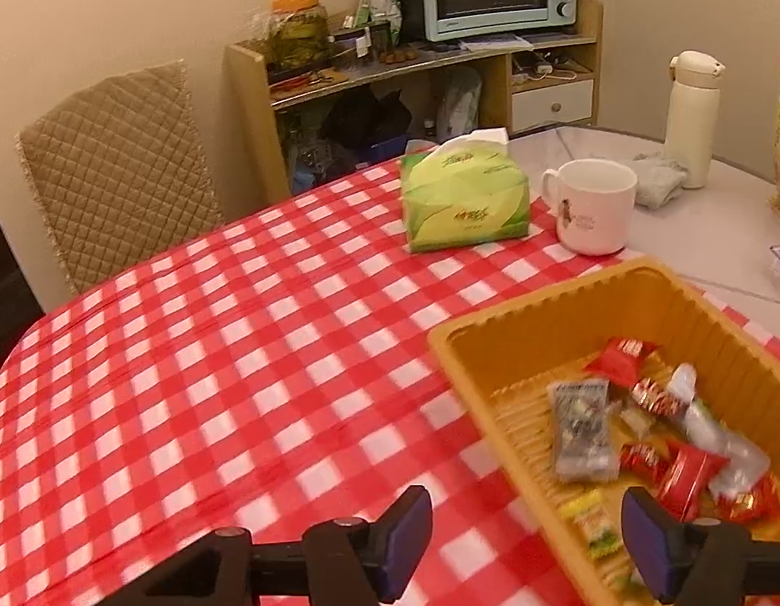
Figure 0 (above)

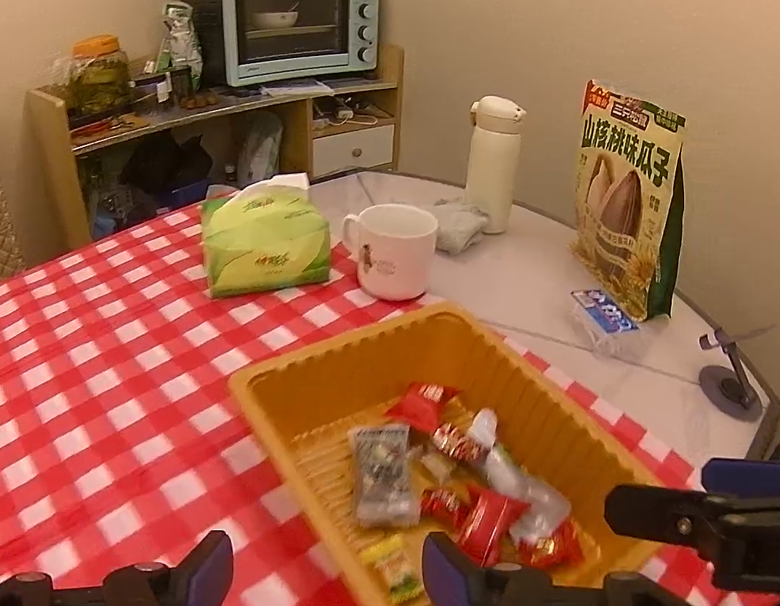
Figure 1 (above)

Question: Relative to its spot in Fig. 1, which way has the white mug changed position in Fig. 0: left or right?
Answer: right

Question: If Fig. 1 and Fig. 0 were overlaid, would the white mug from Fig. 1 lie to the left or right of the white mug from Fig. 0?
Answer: left

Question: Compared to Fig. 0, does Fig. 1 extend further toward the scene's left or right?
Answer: right

